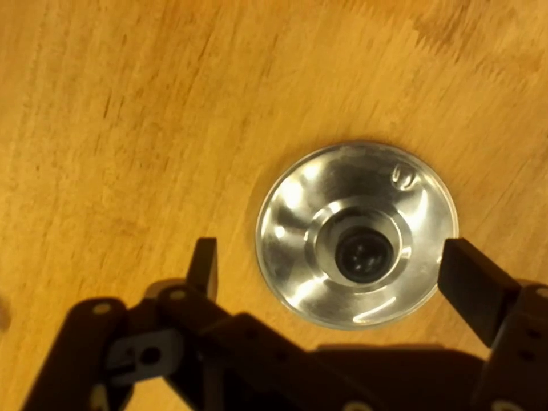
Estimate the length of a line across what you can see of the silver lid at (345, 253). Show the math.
Physical size ≈ 9.3 cm
Edges: (317, 323), (390, 146)
Size in pixels = √((390 − 317)² + (323 − 146)²) = 191 px
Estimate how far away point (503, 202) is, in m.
0.199
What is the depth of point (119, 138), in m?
0.200
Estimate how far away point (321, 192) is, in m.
0.191
